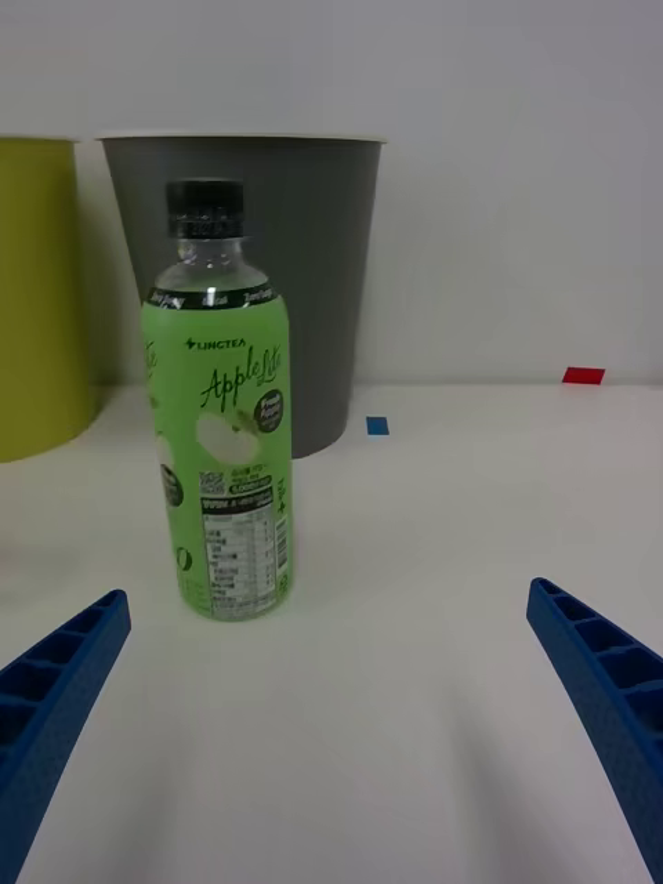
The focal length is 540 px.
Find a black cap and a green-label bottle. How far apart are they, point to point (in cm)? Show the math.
Black cap: pixel (189, 207), depth ≈ 20.5 cm
Green-label bottle: pixel (214, 341), depth ≈ 21.4 cm
Difference across the image ≈ 5.0 cm
Depth difference = 21.4 - 20.5 = 0.9 cm
Distance = √(difference across the image² + depth difference²) = √(5.0² + 0.9²) = 5.1 cm
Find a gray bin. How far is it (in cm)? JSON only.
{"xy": [310, 218], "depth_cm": 35.3}
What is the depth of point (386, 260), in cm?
53.1
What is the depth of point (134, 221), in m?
0.361
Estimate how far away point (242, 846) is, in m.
0.193
